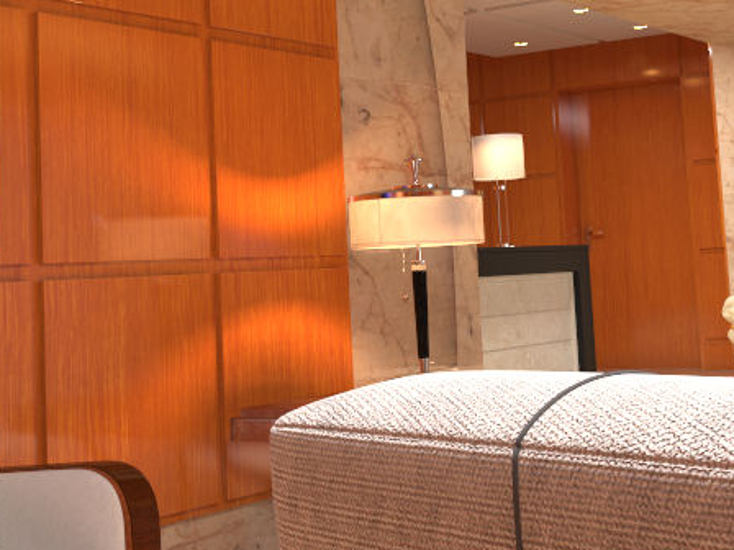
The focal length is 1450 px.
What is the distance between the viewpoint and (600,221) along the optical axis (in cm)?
1410

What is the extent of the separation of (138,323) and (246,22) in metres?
1.19

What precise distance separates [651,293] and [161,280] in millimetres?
9726

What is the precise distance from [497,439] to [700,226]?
12.9 metres

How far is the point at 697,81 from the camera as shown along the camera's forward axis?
13.1 metres

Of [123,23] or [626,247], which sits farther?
[626,247]

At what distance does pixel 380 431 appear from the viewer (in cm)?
68

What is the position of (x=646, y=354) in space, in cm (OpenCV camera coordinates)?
(264, 74, 1389)

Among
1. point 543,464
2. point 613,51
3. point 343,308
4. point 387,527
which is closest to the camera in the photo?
point 543,464

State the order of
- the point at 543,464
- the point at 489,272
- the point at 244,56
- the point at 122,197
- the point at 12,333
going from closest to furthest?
the point at 543,464 → the point at 12,333 → the point at 122,197 → the point at 244,56 → the point at 489,272

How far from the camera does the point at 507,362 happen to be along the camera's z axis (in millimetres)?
9930

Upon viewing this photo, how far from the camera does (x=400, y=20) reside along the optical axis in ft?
19.8

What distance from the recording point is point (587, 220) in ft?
46.5

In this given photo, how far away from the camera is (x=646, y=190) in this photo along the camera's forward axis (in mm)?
13817

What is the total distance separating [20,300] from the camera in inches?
166

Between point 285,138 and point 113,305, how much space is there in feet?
3.52

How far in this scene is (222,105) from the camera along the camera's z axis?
4980 mm

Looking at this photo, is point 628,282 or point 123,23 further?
point 628,282

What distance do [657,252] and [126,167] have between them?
388 inches

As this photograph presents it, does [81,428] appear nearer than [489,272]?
Yes

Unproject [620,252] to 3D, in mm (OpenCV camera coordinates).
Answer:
(2429, -217, 14000)

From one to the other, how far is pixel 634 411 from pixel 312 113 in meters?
4.89

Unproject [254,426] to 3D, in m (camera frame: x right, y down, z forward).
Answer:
(-0.35, 0.47, 4.67)
